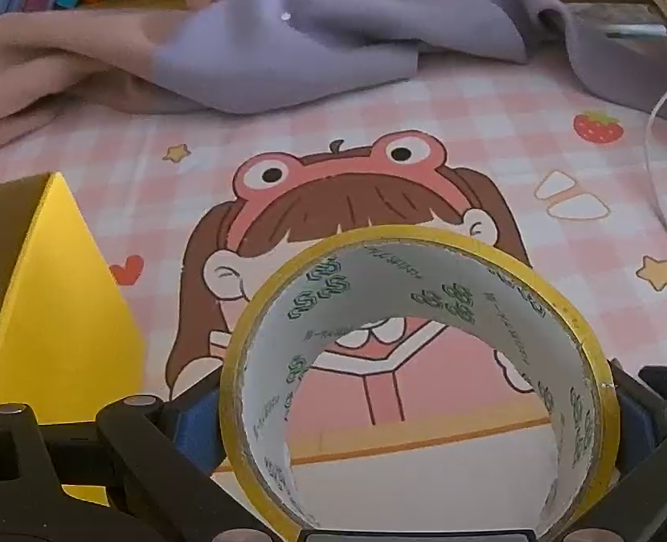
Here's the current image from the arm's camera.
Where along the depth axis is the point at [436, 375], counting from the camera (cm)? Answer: Approximately 27.4 centimeters
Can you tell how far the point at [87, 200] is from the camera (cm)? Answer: Approximately 38.5 centimeters
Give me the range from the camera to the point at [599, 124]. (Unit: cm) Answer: Approximately 38.5 centimeters
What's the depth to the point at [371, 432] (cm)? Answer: Approximately 26.0 centimeters
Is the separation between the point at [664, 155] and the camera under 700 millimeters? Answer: Yes
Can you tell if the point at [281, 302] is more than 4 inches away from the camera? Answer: Yes
